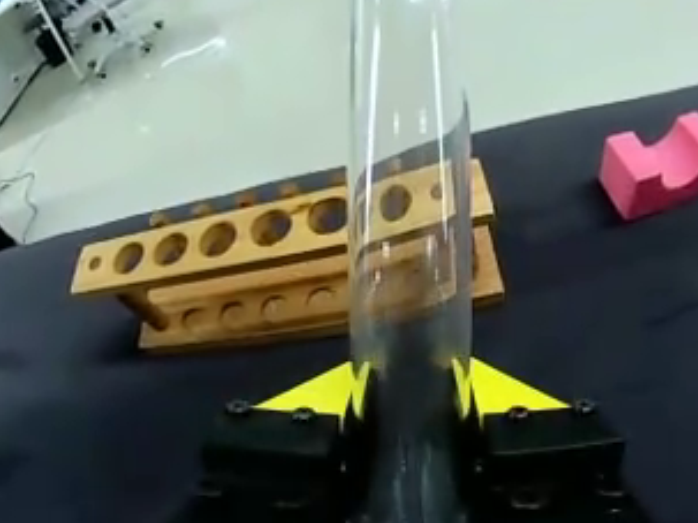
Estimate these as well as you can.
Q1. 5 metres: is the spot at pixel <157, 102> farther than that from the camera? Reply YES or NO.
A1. NO.

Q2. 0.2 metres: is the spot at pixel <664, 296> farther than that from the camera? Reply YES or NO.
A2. YES.

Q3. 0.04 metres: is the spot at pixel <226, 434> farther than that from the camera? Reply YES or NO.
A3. YES.

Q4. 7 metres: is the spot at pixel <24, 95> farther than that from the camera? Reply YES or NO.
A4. NO.

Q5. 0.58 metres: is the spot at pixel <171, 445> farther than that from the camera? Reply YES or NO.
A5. NO.

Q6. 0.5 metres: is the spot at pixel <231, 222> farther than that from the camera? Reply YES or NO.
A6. NO.

